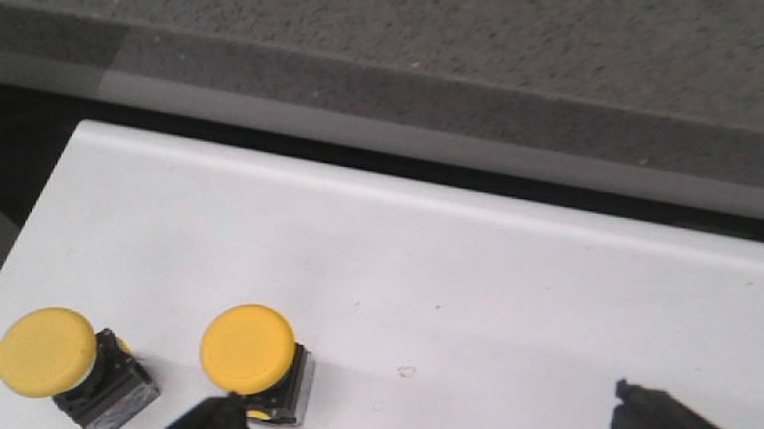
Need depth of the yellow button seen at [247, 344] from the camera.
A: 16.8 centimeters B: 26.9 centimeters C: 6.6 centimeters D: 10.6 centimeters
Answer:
B
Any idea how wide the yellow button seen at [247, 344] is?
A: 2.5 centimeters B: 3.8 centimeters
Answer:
B
